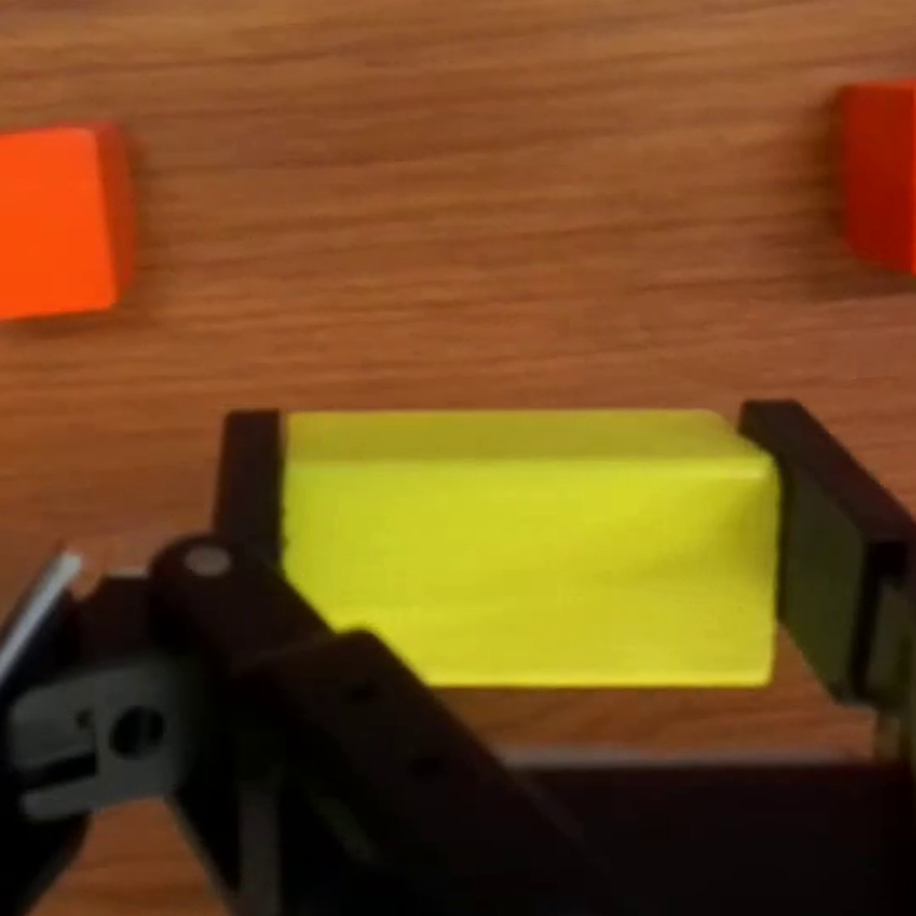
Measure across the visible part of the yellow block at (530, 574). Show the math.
Real size ~ 3.4 cm
Edges: (530, 412), (530, 685)
Size in the image = 685 - 412 = 273 px
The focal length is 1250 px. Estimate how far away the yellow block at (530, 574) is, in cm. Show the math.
Distance from the camera = focal length * real size / size in the image = 1250 * 3.4 / 273 = 15.6 cm
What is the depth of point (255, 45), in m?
0.229
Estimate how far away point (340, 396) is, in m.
0.244
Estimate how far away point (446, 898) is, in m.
0.073
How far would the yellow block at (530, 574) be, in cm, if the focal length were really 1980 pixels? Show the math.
Distance from the camera = focal length * real size / size in the image = 1980 * 3.4 / 273 = 24.7 cm
